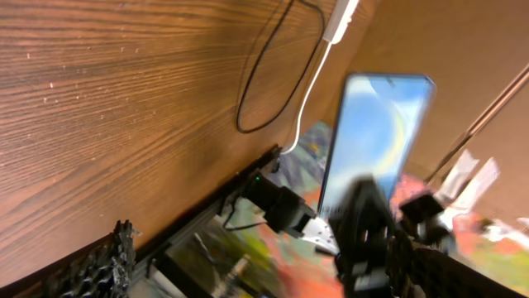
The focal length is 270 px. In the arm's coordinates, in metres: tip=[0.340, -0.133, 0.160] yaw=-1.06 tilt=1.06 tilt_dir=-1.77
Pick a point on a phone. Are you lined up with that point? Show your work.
Phone: at (384, 98)
Where the gripper would land, going straight down: (9, 43)
Offset right in the picture ~ 0.163 m
Offset up in the picture ~ -0.074 m
Picture right, in the arm's axes = (cos(yaw), sin(yaw)) = (cos(-1.06), sin(-1.06)) = (0.489, -0.872)
Picture up, in the arm's axes = (-sin(yaw), cos(yaw)) = (0.872, 0.489)
Move = offset right * picture right + offset up * picture up = 0.163 * (0.489, -0.872) + (-0.074) * (0.872, 0.489) = (0.015, -0.178) m
Goal = tip + move = (0.340, -0.133) + (0.015, -0.178) = (0.355, -0.311) m
Distance to move = sqrt(0.015**2 + (-0.178)**2) = 0.179 m
Lined up (within 0.02 m)? 0.179 >= 0.02, so no
